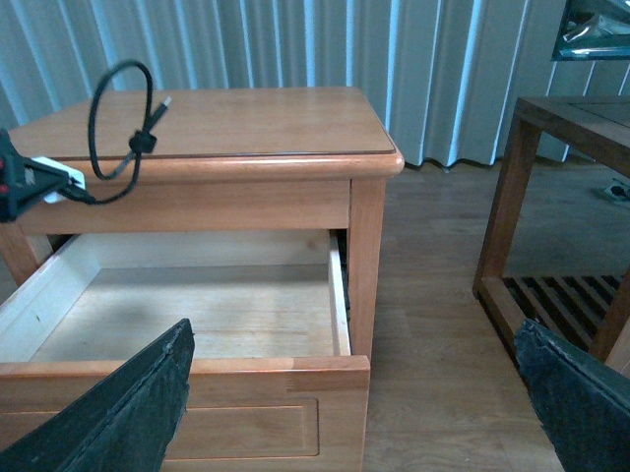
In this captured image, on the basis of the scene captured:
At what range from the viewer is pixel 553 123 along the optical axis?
0.625 metres

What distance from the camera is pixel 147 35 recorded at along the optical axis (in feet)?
4.657

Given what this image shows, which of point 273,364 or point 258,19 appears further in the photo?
point 258,19

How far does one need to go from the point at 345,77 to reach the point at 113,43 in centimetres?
87.1

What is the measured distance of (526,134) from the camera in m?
0.733

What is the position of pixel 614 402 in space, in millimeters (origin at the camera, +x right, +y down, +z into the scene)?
(53, 29, 69)

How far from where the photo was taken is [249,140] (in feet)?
1.450

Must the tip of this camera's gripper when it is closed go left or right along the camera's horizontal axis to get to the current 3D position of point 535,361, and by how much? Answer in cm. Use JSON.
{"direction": "right", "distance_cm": 4.3}

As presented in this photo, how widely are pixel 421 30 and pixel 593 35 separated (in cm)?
103.0

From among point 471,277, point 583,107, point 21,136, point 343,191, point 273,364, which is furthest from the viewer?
point 471,277

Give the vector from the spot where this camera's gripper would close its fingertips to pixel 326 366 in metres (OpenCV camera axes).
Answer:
(0.000, 0.069, 0.184)

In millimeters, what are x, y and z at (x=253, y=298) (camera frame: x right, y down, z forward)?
(-81, 75, 510)

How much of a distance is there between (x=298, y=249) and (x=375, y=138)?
0.195 metres

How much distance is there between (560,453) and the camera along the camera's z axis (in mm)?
84

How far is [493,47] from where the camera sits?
1.391 m

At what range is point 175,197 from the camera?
423 millimetres

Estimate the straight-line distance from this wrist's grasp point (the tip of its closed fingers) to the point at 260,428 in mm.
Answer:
255

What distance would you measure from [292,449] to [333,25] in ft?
4.760

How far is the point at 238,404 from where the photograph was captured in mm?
299

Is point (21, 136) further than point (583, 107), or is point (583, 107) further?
point (583, 107)

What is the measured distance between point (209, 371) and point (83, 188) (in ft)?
0.750

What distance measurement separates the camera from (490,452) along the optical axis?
2.039 ft

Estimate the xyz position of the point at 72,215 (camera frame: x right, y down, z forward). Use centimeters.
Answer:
(-27.2, -2.8, 43.3)

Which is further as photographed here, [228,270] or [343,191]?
[228,270]

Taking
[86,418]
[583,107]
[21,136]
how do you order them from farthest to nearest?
[583,107], [21,136], [86,418]

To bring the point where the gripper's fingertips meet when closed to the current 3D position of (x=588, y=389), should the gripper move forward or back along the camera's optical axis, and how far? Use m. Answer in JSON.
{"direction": "back", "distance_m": 0.026}

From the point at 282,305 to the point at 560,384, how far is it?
0.429 meters
